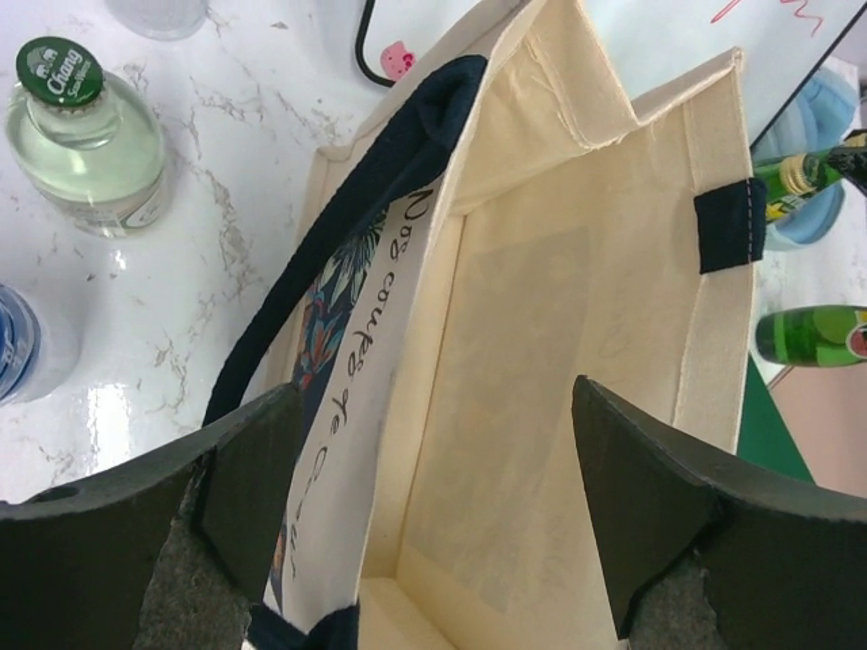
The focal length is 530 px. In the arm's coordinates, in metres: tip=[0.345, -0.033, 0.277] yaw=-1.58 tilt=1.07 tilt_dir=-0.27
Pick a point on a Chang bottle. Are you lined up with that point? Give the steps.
Chang bottle: at (86, 138)
Going straight down, the gripper lands at: (362, 394)
Gap right in the image ~ -0.109 m
Gap up in the image ~ 0.108 m
Image right, in the arm's axes = (cos(yaw), sin(yaw)) = (cos(-1.58), sin(-1.58)) = (-0.009, -1.000)
Image up, in the arm's axes = (-sin(yaw), cos(yaw)) = (1.000, -0.009)
Move = gap right * image right + gap up * image up = -0.109 * (-0.009, -1.000) + 0.108 * (1.000, -0.009) = (0.109, 0.108) m
Goal = tip + move = (0.345, -0.033) + (0.109, 0.108) = (0.454, 0.075) m
Length of the move = sqrt(0.109**2 + 0.108**2) = 0.153 m
Lined up (within 0.02 m)? 0.153 >= 0.02, so no
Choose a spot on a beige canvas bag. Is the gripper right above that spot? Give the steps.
Beige canvas bag: at (552, 274)
Going straight down, the gripper lands at: (362, 394)
Gap right in the image ~ 0.146 m
Gap up in the image ~ 0.076 m
Image right, in the arm's axes = (cos(yaw), sin(yaw)) = (cos(-1.58), sin(-1.58)) = (-0.009, -1.000)
Image up, in the arm's axes = (-sin(yaw), cos(yaw)) = (1.000, -0.009)
Move = gap right * image right + gap up * image up = 0.146 * (-0.009, -1.000) + 0.076 * (1.000, -0.009) = (0.075, -0.147) m
Goal = tip + move = (0.345, -0.033) + (0.075, -0.147) = (0.420, -0.180) m
Length of the move = sqrt(0.075**2 + (-0.147)**2) = 0.165 m
Lined up (within 0.02 m)? 0.165 >= 0.02, so no
